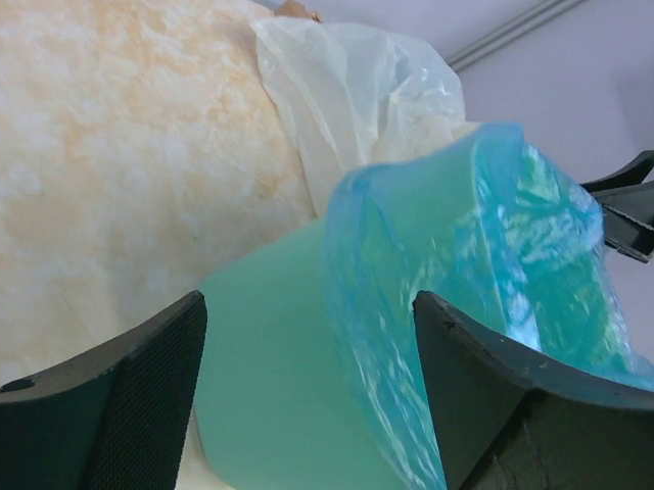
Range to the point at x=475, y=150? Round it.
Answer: The z-distance from the camera to the point at x=475, y=150 is 0.20 metres.
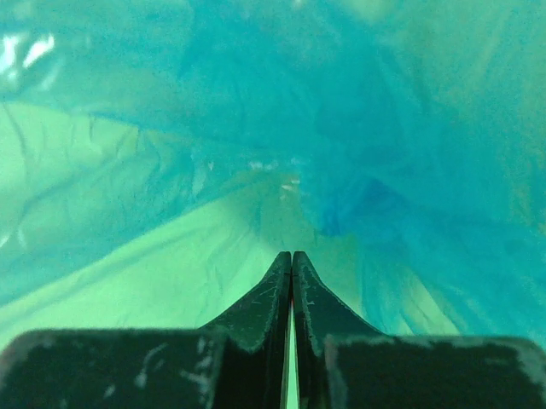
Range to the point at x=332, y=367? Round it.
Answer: The z-distance from the camera to the point at x=332, y=367 is 0.03 metres.
